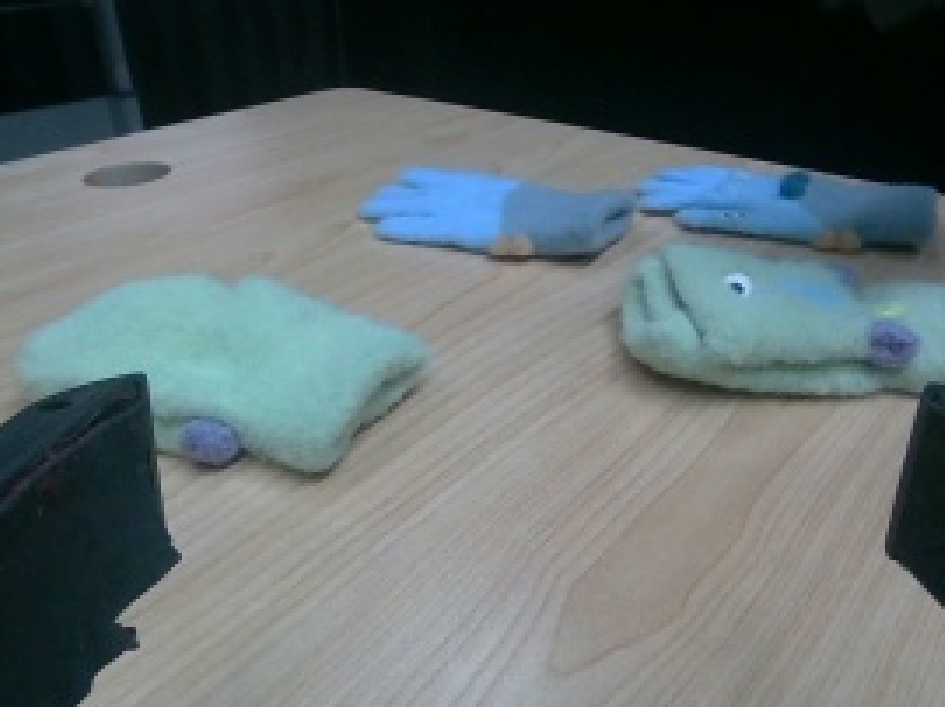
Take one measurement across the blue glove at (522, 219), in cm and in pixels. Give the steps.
Physical size ~ 12.6 cm
Edges: (370, 200), (623, 232)
Size in the image = sqrt((623 - 370)**2 + (232 - 200)**2) = 255 px
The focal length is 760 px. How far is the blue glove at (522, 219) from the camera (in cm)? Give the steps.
Depth = focal length * physical size / size in the image = 760 * 12.6 / 255 = 37.6 cm
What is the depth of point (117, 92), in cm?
164.2
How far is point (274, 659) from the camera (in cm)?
15.7
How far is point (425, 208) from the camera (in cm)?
36.5
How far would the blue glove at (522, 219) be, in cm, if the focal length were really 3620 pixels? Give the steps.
Depth = focal length * physical size / size in the image = 3620 * 12.6 / 255 = 178.9 cm
